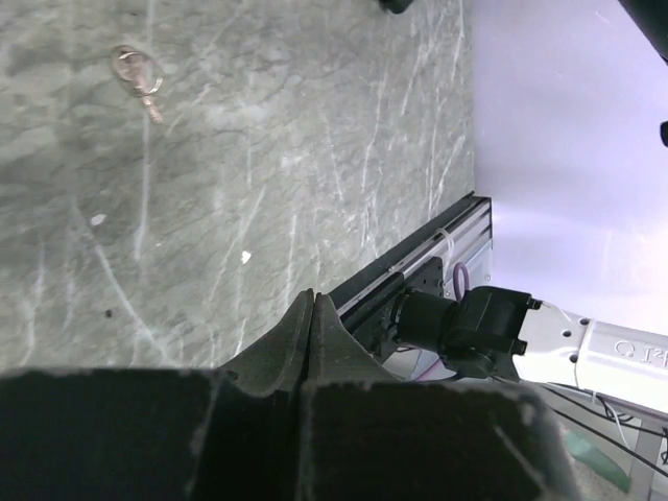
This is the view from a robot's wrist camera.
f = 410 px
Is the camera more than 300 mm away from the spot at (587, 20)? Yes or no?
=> Yes
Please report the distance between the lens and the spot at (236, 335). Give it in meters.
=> 0.311 m from the camera.
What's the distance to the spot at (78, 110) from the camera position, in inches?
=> Somewhere near 8.2 in.
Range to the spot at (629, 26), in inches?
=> Estimated at 18.4 in.
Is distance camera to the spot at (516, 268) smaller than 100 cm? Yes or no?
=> Yes
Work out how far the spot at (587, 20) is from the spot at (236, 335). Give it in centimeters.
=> It comes to 54.4 cm.
